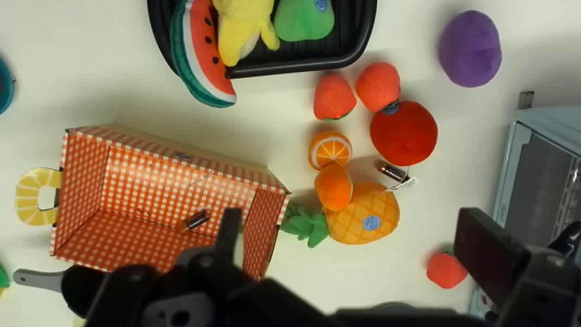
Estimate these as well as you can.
distance from the tray @ column 296, row 66 to pixel column 285, row 324 is roughly 0.422 m
In camera coordinates, the green pear plush @ column 304, row 9 has a depth of 0.418 m.
Out of the pineapple @ column 363, row 218 and the watermelon slice @ column 201, row 50, the one further from the camera is the pineapple.
Relative to the camera, pixel column 362, row 135 sits at a depth of 0.542 m.
Along the camera's viewing axis, the tray @ column 296, row 66 is 0.478 m out.
